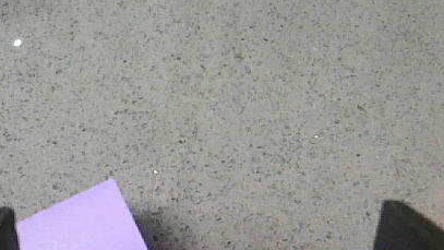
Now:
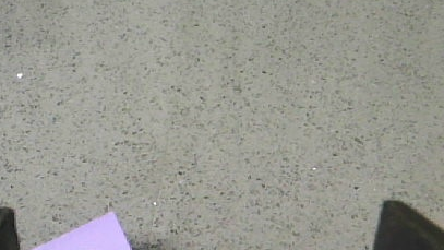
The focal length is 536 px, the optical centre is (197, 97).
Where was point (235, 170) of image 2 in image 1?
[236, 139]
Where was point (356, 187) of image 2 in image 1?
[358, 154]
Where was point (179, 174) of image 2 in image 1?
[179, 142]
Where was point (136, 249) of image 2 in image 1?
[137, 217]
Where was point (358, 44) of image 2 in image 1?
[361, 10]
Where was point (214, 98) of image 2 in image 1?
[214, 66]
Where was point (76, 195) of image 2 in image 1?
[77, 164]
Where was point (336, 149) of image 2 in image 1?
[338, 116]
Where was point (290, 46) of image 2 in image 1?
[292, 13]
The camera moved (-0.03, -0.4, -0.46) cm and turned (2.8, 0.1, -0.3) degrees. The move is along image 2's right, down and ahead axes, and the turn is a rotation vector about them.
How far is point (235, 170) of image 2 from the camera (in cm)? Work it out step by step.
Same point in image 1: (236, 139)
Lens distortion: small
Corrected for the turn = (236, 139) rotated by (-2.8, -0.1, 0.3) degrees = (235, 166)
Disparity in y = 166 - 170 = -4 px, too small to triangulate
Estimated depth ~ 33.5 cm
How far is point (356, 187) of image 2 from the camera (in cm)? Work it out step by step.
Same point in image 1: (358, 154)
Lens distortion: small
Corrected for the turn = (358, 154) rotated by (-2.8, -0.1, 0.3) degrees = (358, 181)
Disparity in y = 181 - 187 = -6 px, too small to triangulate
Estimated depth ~ 33.1 cm
